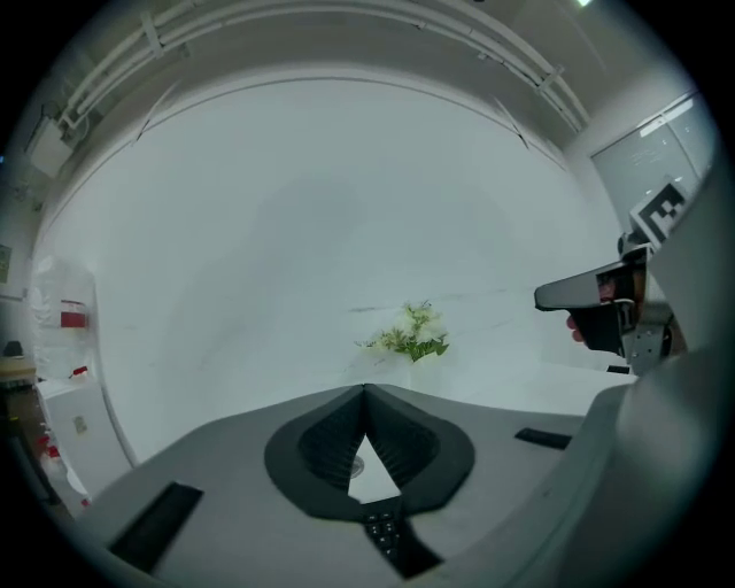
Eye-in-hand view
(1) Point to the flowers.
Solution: column 414, row 334
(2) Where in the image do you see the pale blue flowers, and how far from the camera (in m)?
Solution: can't see any pale blue flowers
